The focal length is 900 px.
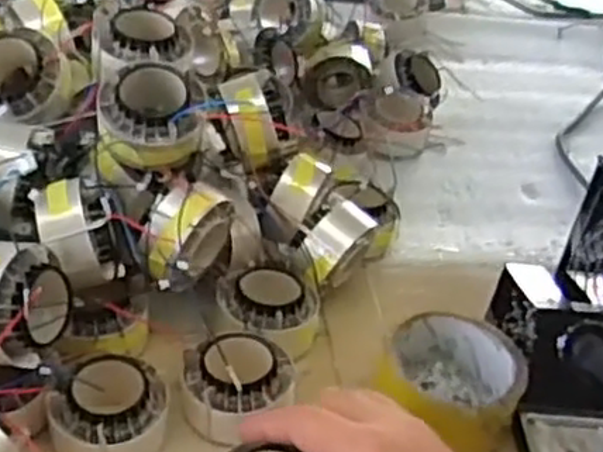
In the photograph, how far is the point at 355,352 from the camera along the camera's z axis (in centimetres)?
60.2

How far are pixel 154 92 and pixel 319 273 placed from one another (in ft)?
0.532

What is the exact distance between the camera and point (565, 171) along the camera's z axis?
0.841 meters

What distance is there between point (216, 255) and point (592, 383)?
245 millimetres

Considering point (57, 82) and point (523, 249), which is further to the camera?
point (523, 249)

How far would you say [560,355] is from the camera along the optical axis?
1.779 ft

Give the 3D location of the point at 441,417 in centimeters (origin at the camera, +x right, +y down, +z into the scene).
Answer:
(7.9, 10.8, 51.0)

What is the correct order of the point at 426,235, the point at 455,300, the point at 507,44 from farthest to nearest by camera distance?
the point at 507,44 → the point at 426,235 → the point at 455,300

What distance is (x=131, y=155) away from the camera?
1.820 feet

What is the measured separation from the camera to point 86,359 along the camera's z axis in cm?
52.3

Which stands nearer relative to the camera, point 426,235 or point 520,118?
point 426,235

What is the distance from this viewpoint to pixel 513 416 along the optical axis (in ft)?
1.783

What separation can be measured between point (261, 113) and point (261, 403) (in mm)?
207

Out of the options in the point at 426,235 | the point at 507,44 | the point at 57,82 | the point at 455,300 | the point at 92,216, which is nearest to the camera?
the point at 92,216

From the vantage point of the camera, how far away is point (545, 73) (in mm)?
1010

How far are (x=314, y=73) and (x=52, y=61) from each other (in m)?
0.333

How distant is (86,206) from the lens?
526 millimetres

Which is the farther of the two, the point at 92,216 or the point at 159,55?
the point at 159,55

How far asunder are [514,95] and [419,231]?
0.986ft

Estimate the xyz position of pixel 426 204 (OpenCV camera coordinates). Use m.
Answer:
(0.106, -0.018, 0.767)

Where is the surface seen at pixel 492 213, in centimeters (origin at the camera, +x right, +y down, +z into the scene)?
(16.5, -1.1, 77.7)

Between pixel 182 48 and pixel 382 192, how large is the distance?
19.2 cm

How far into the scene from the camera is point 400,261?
26.98 inches
